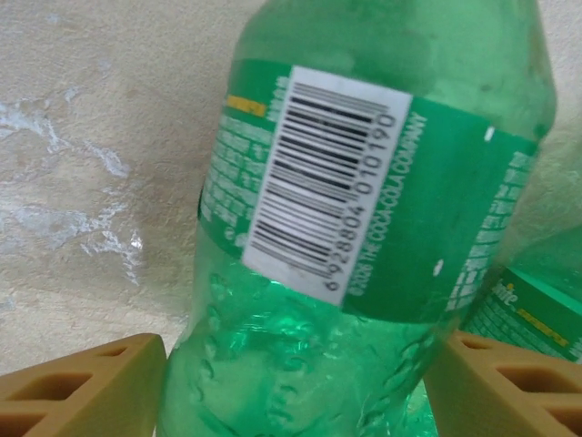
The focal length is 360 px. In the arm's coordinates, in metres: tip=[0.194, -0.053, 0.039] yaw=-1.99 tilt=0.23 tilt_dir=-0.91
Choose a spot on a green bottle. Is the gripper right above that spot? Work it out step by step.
Green bottle: pixel (364, 209)
Going straight down, the gripper lands at: (290, 345)
Error right in the image: about 0.008 m
Error up in the image: about 0.043 m
Image right, in the arm's axes = (cos(yaw), sin(yaw)) = (cos(-1.99), sin(-1.99)) = (-0.407, -0.913)
Image up, in the arm's axes = (-sin(yaw), cos(yaw)) = (0.913, -0.407)
Move = error right * image right + error up * image up = 0.008 * (-0.407, -0.913) + 0.043 * (0.913, -0.407) = (0.036, -0.025) m
Target = tip + move = (0.194, -0.053) + (0.036, -0.025) = (0.230, -0.078) m
Length of the move = sqrt(0.036^2 + (-0.025)^2) = 0.044 m
Lined up (within 0.02 m)? 0.044 >= 0.02, so no
